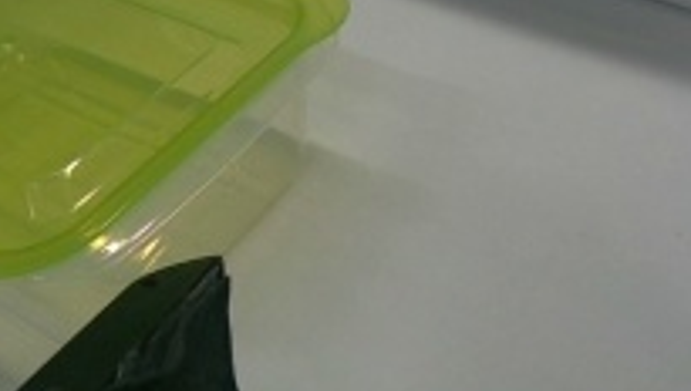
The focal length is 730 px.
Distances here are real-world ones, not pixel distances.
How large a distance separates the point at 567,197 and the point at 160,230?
11.5 centimetres

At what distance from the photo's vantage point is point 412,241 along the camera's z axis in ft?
0.651

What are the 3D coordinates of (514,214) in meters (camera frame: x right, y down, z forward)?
(0.047, 0.005, 0.199)

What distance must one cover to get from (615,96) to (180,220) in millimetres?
137

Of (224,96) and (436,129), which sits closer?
(224,96)

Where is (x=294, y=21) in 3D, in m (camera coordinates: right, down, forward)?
(-0.012, -0.042, 0.187)

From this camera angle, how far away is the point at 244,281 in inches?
7.80

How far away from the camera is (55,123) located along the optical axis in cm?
23.6

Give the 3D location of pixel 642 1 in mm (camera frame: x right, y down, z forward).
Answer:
(105, -69, 254)

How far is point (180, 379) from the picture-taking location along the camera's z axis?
0.080 m

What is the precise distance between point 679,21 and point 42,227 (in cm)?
20.7

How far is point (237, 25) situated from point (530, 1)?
11.6cm

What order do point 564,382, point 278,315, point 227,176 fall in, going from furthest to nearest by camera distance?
1. point 227,176
2. point 278,315
3. point 564,382

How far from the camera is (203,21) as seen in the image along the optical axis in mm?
210

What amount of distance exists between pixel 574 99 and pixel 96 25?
14.7 centimetres

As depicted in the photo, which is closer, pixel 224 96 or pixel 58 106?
pixel 224 96

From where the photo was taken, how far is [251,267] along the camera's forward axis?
0.658 feet

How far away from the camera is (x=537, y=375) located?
0.539 feet

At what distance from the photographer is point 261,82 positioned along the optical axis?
17.4 centimetres

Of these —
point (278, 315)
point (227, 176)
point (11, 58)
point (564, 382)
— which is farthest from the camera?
point (11, 58)

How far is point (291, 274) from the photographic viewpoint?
0.197 metres

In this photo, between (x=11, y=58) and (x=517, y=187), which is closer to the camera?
(x=517, y=187)

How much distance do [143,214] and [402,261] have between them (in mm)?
69
